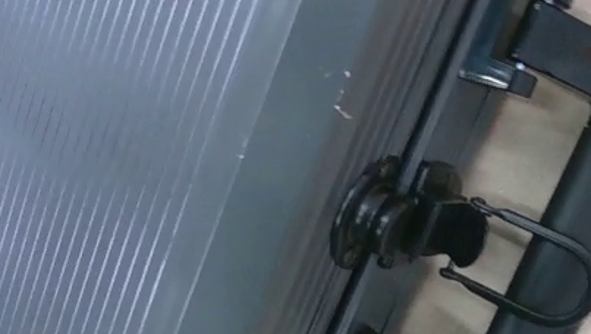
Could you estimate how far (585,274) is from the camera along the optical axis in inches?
7.14

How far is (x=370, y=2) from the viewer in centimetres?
14.1

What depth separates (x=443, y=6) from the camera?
156 millimetres

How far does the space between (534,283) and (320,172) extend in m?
0.084

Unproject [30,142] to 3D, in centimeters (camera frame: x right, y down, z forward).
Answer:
(-7.7, -0.7, 20.4)

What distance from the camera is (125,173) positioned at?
0.588ft

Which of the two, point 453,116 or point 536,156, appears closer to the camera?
point 453,116

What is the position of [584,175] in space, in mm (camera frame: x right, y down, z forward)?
(86, 2, 180)

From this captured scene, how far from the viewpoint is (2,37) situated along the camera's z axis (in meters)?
0.214

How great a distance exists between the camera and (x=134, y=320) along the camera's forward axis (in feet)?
0.573

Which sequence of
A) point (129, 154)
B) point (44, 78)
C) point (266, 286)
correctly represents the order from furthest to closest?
point (44, 78) > point (129, 154) > point (266, 286)

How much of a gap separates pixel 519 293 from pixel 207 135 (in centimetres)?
10.5

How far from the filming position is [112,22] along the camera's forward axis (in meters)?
0.185

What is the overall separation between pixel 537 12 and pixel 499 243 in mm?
83

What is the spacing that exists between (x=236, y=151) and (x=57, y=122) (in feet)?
0.220

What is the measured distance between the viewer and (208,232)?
161 millimetres

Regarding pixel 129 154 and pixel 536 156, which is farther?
pixel 536 156

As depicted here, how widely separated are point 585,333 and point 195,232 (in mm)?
131

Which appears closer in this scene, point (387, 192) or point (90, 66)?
point (387, 192)

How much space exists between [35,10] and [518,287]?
0.167 meters

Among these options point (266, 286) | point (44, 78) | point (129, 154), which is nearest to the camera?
point (266, 286)

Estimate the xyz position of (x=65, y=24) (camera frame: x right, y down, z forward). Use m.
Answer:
(-0.064, -0.040, 0.197)

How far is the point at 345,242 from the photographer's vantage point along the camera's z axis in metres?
0.166
